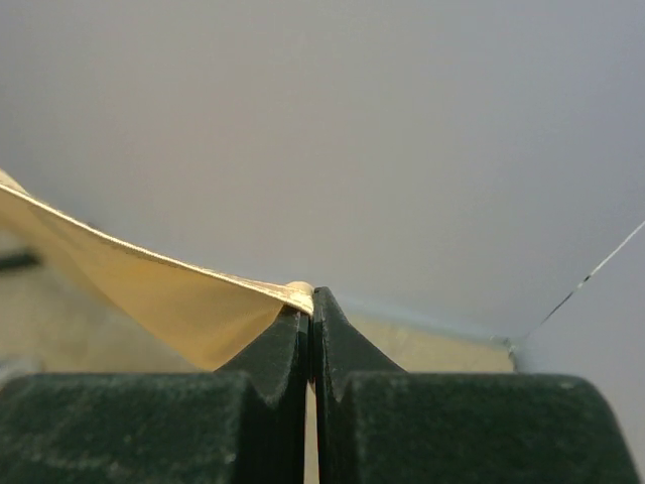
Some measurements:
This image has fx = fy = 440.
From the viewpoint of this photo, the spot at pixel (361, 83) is 51.7 centimetres away.
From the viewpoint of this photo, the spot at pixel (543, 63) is 49.8 centimetres away.
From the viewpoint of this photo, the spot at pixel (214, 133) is 56.3 centimetres away.
